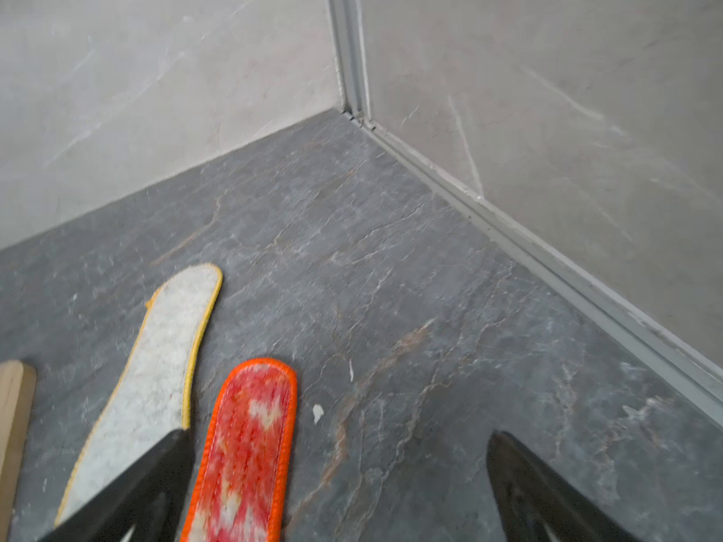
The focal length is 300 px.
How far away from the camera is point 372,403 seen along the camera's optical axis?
19.6 centimetres

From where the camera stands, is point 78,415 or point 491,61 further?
point 491,61

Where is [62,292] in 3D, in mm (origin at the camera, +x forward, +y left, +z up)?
(302, 317, -21)

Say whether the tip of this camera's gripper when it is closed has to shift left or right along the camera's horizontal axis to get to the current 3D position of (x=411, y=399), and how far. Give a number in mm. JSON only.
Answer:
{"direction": "right", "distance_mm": 36}

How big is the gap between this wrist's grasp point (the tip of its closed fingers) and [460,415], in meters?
0.115

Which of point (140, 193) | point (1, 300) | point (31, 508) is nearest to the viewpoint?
point (31, 508)

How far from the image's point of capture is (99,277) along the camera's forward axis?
310 mm

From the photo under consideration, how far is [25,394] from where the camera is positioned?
0.738ft

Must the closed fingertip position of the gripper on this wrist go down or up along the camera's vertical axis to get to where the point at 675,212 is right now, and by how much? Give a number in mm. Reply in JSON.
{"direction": "up", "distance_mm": 86}

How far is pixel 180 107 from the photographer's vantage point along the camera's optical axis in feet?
1.308

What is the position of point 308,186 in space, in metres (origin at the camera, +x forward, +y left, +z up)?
(0.355, 0.064, 0.093)

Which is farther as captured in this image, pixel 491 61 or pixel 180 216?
pixel 180 216

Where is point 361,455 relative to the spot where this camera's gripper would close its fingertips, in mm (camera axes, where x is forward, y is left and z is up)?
(84, -5, -50)

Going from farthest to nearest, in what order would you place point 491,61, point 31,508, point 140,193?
point 140,193 → point 491,61 → point 31,508

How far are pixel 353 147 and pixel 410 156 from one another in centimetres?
8.4

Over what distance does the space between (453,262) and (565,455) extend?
0.449 feet

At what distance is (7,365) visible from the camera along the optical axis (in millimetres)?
239

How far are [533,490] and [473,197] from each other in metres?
0.338

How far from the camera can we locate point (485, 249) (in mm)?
261

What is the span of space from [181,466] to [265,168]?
1.205ft

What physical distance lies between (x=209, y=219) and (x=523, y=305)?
0.326 meters

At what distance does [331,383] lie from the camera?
0.207 meters

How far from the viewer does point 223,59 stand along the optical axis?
0.385 meters

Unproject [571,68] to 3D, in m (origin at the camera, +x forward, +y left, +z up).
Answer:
(0.226, -0.149, 0.135)

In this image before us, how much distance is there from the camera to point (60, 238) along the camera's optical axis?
36.8cm

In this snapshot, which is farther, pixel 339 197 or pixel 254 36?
pixel 254 36

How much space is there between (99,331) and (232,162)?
0.255m
